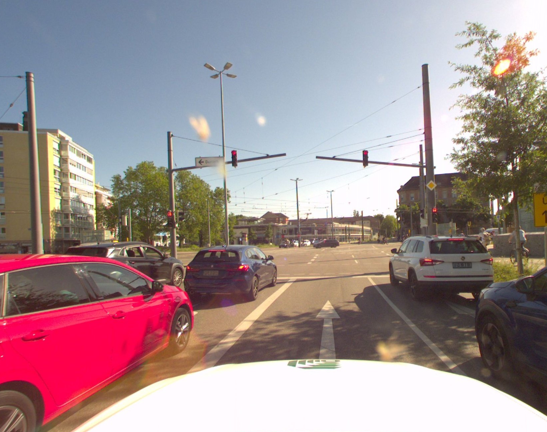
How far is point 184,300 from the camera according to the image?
15.4 feet

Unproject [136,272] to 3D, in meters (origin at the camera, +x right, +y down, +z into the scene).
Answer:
(-1.57, 0.66, 3.93)

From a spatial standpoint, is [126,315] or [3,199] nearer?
[126,315]

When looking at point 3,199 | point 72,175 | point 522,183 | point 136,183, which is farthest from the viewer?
point 136,183

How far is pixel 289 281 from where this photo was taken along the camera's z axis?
472 inches

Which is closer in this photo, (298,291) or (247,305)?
(247,305)

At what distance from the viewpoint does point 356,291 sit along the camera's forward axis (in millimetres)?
9254

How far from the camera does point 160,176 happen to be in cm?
7074

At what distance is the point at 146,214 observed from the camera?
234 feet

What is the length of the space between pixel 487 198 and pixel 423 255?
10.6 ft

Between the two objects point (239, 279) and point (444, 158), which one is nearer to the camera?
point (239, 279)

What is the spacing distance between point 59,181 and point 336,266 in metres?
68.3

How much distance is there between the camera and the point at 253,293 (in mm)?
8315

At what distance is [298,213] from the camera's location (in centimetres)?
6535

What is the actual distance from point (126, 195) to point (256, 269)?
75.1m

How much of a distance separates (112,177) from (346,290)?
75.8 metres

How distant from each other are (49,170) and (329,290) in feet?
235

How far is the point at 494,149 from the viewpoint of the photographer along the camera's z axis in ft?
26.1

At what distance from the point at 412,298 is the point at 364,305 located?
155cm

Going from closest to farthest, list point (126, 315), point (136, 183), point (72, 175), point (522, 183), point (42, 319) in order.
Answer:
1. point (42, 319)
2. point (126, 315)
3. point (522, 183)
4. point (72, 175)
5. point (136, 183)

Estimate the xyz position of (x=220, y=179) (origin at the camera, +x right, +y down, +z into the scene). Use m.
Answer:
(-3.65, -2.59, 24.30)

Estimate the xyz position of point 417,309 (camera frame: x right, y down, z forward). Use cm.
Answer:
(320, 203, 664)

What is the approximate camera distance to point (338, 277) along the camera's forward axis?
42.7ft
